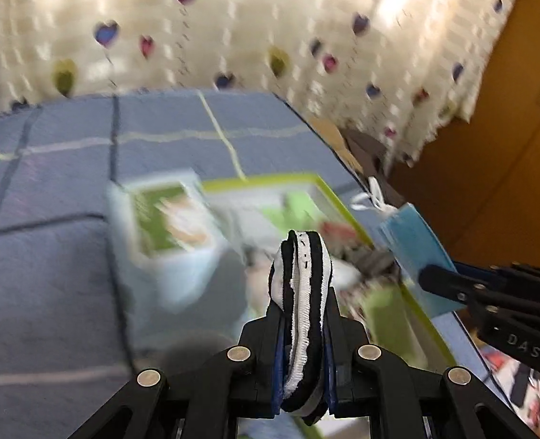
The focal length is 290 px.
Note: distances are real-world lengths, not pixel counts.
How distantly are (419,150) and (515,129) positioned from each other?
35.4 centimetres

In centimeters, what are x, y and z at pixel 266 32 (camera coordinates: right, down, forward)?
(-1.8, -41.6, 55.9)

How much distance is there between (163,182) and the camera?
0.812 feet

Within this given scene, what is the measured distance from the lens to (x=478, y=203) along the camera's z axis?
0.800 meters

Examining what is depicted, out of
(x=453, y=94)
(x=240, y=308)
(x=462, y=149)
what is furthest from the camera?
(x=462, y=149)

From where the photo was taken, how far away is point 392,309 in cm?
20.5

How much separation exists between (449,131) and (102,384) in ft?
3.594

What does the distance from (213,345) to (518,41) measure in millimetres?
1070

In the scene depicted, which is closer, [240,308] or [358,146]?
[240,308]

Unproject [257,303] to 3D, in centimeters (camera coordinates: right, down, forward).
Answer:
(-1.0, 6.4, 21.7)

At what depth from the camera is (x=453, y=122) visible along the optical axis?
2.706ft

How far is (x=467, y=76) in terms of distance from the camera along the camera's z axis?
27.08 inches

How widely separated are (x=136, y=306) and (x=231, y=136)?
323mm

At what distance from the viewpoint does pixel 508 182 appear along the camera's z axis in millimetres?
689

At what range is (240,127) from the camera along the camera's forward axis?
0.470 m

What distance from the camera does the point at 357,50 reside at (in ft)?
2.304

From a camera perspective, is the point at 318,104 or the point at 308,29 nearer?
the point at 308,29

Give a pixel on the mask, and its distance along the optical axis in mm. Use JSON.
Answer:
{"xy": [416, 245], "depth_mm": 187}
